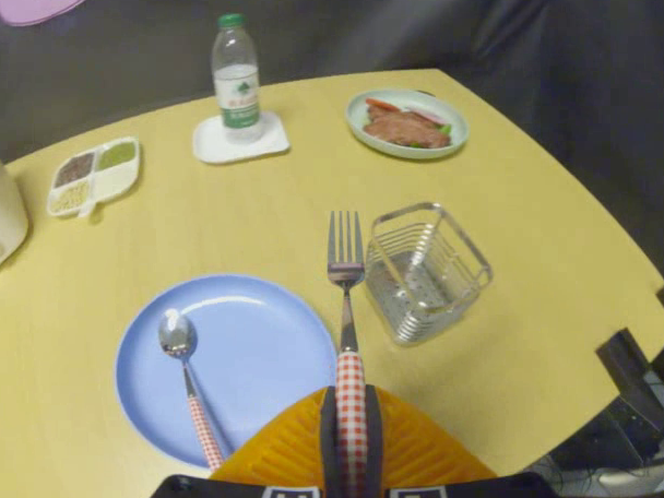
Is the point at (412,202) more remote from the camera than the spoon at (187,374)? yep
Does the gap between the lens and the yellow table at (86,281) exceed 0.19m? yep
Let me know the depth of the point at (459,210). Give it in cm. around 45.5cm
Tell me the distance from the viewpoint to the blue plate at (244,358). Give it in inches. around 12.3in
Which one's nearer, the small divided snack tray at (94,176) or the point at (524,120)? the small divided snack tray at (94,176)
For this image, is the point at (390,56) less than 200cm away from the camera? yep
